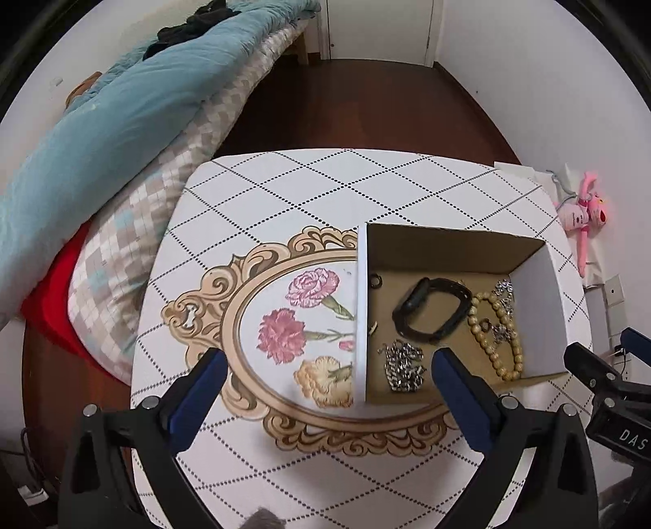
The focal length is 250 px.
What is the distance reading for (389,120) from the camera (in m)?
1.012

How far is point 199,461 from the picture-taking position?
0.161 meters

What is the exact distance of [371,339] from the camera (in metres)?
0.202

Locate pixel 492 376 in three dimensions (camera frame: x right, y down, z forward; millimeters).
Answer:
(152, 92, 180)

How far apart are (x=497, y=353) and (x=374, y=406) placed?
12.8cm

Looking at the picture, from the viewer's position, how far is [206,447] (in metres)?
0.168

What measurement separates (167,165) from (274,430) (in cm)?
38.9

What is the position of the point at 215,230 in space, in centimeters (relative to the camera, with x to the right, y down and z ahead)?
(-12.6, -5.2, 25.6)

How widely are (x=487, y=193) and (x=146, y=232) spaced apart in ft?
1.508

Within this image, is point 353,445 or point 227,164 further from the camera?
point 227,164

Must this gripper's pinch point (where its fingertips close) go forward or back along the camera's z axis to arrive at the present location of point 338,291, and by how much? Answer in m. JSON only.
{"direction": "forward", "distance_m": 0.093}

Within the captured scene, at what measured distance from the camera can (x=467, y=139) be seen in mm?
963

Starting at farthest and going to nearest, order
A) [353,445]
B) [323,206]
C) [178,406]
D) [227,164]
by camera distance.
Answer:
[227,164] > [323,206] > [353,445] > [178,406]

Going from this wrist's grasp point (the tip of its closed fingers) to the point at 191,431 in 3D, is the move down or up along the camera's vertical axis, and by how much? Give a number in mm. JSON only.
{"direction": "down", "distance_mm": 21}

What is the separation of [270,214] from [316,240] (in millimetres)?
62

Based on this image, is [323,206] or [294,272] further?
[323,206]

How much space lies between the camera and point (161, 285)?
23.2cm

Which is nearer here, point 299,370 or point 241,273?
point 299,370

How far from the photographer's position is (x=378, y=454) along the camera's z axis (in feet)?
0.540

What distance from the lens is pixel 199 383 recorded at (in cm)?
8.0

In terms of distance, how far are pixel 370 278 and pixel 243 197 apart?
17.4 centimetres

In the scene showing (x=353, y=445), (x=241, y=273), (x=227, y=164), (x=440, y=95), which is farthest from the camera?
(x=440, y=95)

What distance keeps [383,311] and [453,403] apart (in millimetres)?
131

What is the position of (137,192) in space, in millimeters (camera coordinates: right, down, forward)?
(-274, -121, 269)

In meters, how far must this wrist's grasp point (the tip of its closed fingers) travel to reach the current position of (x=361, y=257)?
0.058

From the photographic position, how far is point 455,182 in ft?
0.891

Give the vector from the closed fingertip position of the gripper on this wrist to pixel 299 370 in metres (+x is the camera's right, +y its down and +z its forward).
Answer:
(-0.023, 0.043, 0.066)
